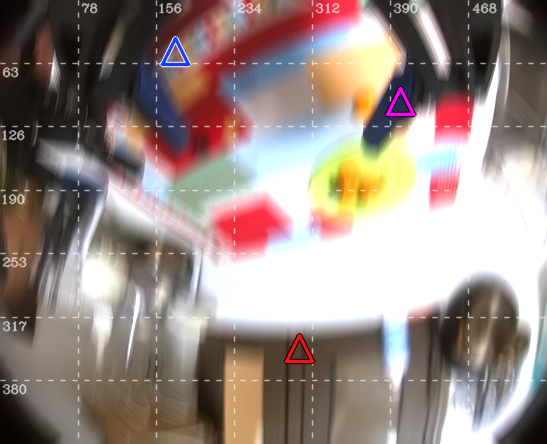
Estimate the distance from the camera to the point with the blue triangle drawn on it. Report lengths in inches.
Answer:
7.2
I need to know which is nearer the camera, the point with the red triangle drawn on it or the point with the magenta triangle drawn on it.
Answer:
point with the magenta triangle drawn on it
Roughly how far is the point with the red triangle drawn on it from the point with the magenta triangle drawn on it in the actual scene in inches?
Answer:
22.8
